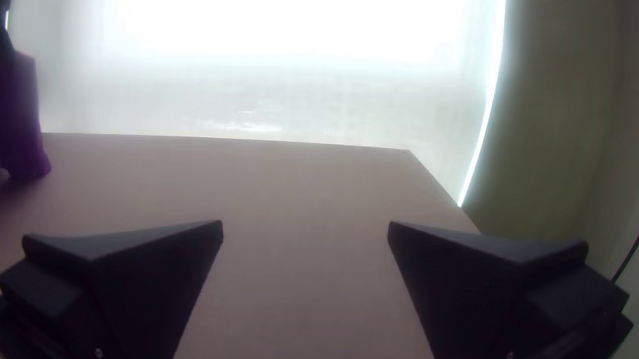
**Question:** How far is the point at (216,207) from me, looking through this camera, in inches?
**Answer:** The point at (216,207) appears at a camera distance of 13 inches.

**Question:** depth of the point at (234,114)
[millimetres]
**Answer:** The camera sees the point at (234,114) at a depth of 639 millimetres.

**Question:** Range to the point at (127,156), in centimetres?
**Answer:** Measured from the camera, the point at (127,156) is 41 centimetres away.

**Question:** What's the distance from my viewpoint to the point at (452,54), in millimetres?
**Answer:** The estimated depth of the point at (452,54) from the camera is 599 millimetres.

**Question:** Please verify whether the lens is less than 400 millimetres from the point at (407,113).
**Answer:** nope

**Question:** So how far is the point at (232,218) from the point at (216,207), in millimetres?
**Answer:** The Euclidean distance from the point at (232,218) to the point at (216,207) measures 32 millimetres.

